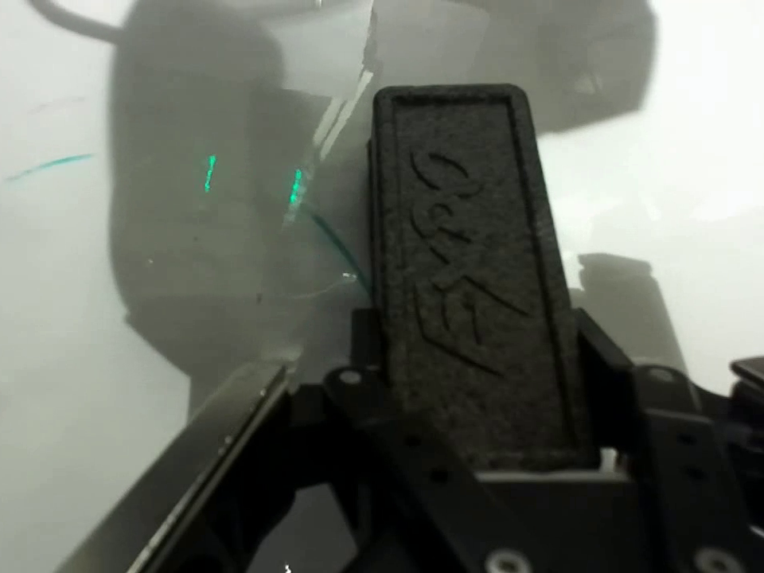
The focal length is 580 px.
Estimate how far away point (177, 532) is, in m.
0.081
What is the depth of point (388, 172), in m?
0.164
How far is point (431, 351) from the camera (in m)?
0.142
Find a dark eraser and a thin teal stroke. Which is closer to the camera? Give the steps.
Dark eraser: pixel (471, 293), depth: about 14.9 cm
Thin teal stroke: pixel (75, 157), depth: about 20.5 cm
Depths: 14.9 < 20.5
Closer to the camera: dark eraser
